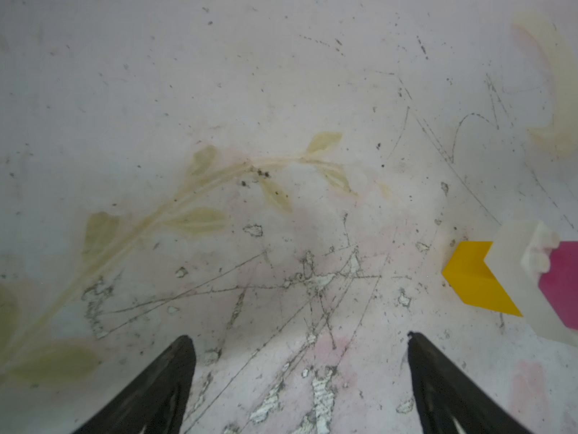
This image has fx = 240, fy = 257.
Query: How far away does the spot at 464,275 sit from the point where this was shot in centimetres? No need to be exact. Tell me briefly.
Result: It's roughly 16cm from the lens.
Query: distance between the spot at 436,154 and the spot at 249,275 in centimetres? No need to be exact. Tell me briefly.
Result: About 17cm, straight-line.
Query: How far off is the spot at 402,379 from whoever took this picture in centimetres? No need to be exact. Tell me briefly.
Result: 16cm.
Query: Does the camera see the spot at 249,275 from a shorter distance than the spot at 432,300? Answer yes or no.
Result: yes
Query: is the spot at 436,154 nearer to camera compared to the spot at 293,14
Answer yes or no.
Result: no
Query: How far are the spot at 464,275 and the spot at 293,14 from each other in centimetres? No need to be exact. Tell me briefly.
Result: About 20cm.
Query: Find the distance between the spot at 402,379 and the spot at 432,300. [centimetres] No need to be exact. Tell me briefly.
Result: approx 5cm
